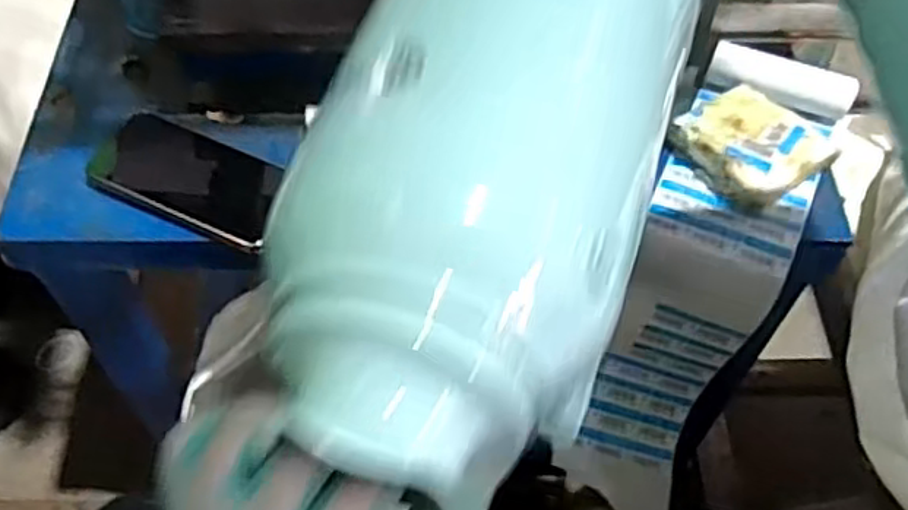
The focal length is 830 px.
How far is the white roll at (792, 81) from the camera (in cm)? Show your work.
Edges: (710, 61), (854, 103)
Real size ~ 12.1 cm
Size in the image = sqrt((854 - 710)**2 + (103 - 61)**2) = 150 px
Depth = focal length * real size / size in the image = 830 * 12.1 / 150 = 67.0 cm
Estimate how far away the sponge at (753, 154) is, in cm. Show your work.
Edges: (710, 98), (797, 187)
Real size ~ 9.6 cm
Size in the image = sqrt((797 - 710)**2 + (187 - 98)**2) = 124 px
Depth = focal length * real size / size in the image = 830 * 9.6 / 124 = 64.3 cm
